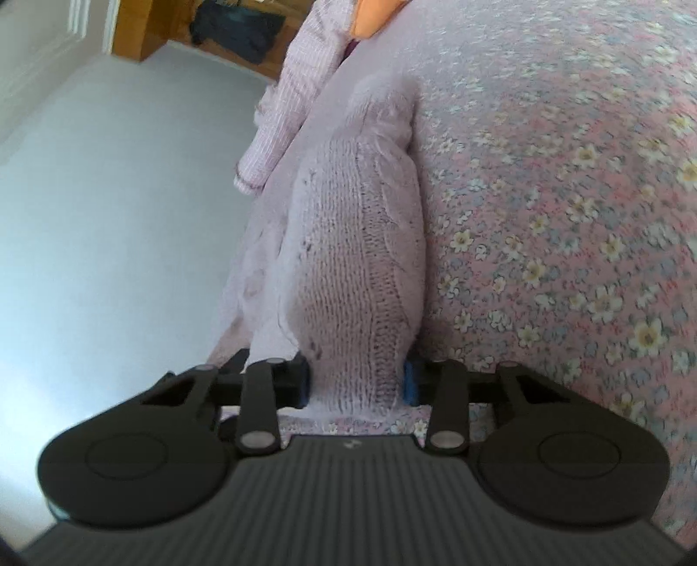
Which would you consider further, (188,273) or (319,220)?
(188,273)

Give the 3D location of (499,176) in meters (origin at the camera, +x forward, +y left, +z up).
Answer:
(0.134, -0.067, 0.043)

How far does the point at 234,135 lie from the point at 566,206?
291.2 cm

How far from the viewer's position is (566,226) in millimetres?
96

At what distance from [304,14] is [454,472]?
3.237 metres

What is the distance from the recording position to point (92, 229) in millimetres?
1611

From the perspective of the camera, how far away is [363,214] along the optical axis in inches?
5.30

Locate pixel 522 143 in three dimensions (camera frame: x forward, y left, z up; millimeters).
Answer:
(127, -77, 58)

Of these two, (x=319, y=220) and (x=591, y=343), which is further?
(x=319, y=220)

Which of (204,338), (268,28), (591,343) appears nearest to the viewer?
(591,343)

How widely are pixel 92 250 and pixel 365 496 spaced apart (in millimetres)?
2285

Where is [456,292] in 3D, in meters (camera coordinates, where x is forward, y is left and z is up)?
(0.134, -0.044, -0.010)

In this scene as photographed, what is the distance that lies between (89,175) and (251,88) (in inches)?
73.63

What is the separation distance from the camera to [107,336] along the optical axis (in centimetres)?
148.2

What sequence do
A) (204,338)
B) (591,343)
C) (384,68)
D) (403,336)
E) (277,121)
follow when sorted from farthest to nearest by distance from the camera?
(204,338), (277,121), (384,68), (403,336), (591,343)

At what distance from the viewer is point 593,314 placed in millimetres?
77

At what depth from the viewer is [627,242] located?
72mm

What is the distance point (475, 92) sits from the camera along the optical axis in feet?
0.565

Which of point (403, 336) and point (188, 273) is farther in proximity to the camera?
point (188, 273)

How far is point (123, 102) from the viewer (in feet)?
6.589

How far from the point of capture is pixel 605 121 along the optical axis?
0.086 meters

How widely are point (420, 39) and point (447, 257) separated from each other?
294 mm

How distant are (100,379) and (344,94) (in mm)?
1926
